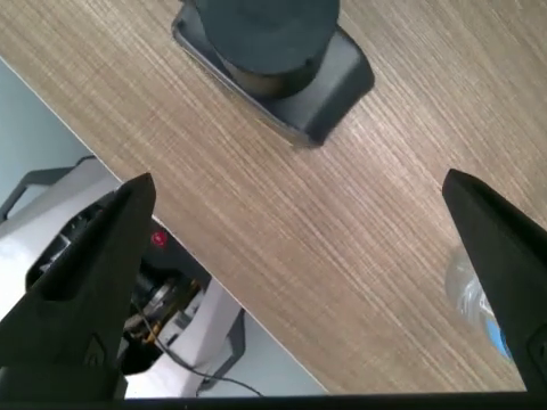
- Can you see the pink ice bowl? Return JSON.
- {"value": false}
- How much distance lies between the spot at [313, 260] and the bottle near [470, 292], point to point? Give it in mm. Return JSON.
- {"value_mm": 89}
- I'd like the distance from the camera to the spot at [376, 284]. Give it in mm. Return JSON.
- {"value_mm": 212}
